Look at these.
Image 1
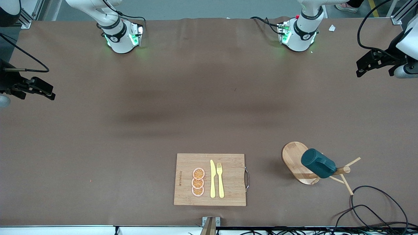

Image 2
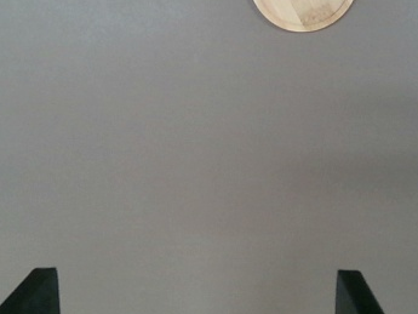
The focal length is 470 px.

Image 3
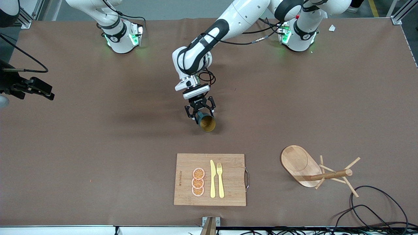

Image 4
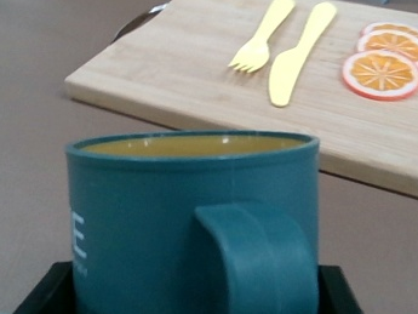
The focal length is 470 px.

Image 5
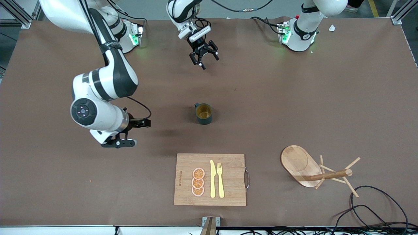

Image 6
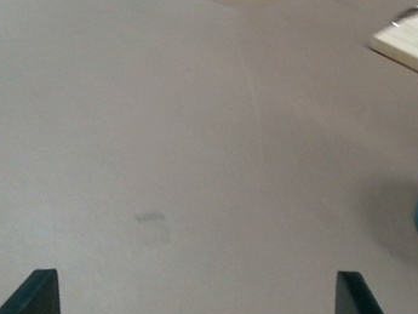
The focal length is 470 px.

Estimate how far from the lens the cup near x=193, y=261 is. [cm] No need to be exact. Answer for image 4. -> about 11 cm
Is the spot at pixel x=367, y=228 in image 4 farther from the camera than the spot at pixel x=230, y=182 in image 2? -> no
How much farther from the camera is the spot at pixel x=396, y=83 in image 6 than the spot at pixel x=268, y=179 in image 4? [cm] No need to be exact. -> 39 cm
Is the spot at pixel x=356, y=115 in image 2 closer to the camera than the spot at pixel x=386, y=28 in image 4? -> no
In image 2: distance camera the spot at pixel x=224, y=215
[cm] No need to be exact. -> about 67 cm
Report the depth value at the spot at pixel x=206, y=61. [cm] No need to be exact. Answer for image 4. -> about 37 cm
